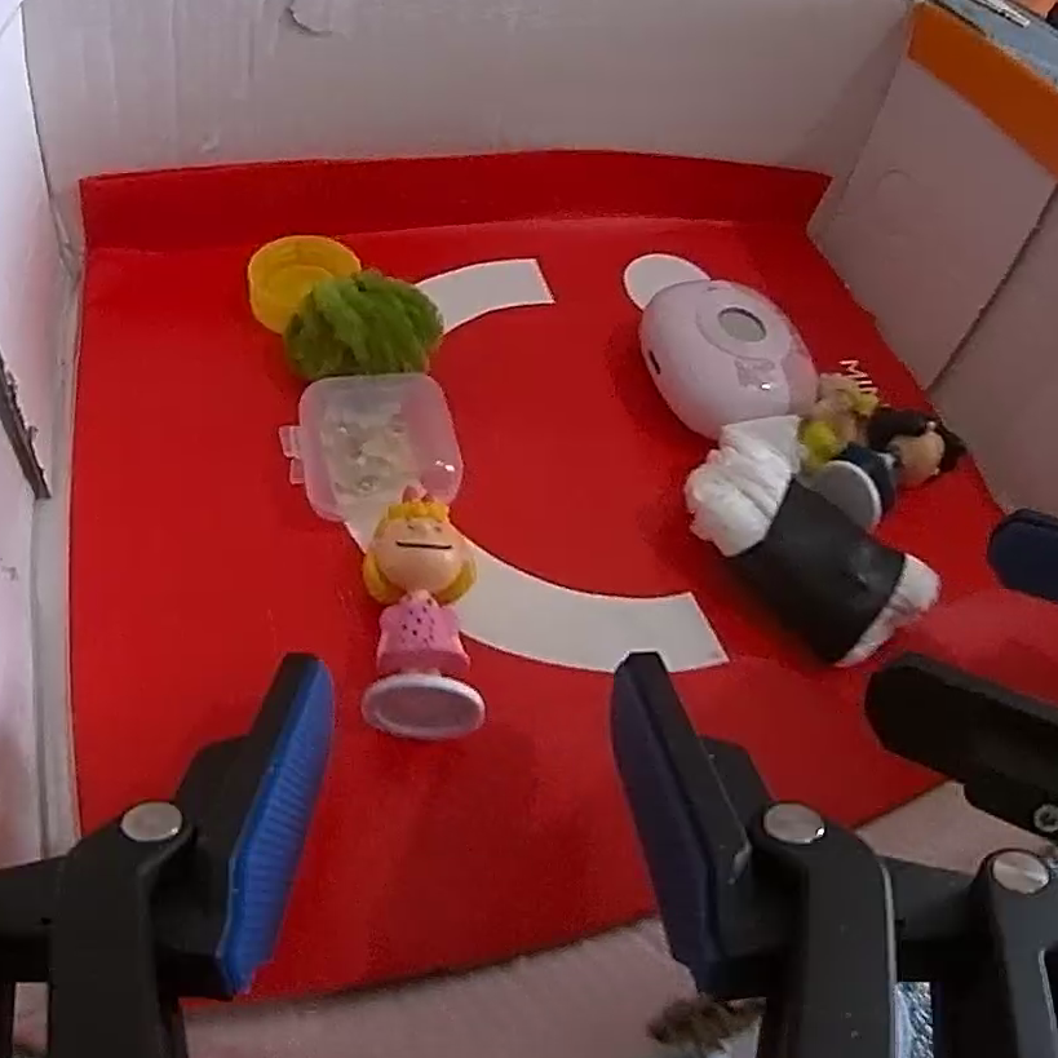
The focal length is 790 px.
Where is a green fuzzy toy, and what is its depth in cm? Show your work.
Location: (357, 326)
Edge pixels: (287, 330), (439, 317)
Size in pixels = √((439 − 287)² + (330 − 317)²) = 153 px
Physical size ≈ 3.7 cm
Distance from the camera = focal length × physical size / size in pixels = 790 × 3.7 / 153 = 19.1 cm
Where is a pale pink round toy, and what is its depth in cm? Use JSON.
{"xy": [724, 354], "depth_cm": 19.6}
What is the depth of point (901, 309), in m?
0.247
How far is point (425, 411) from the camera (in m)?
0.178
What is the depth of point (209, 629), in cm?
15.2
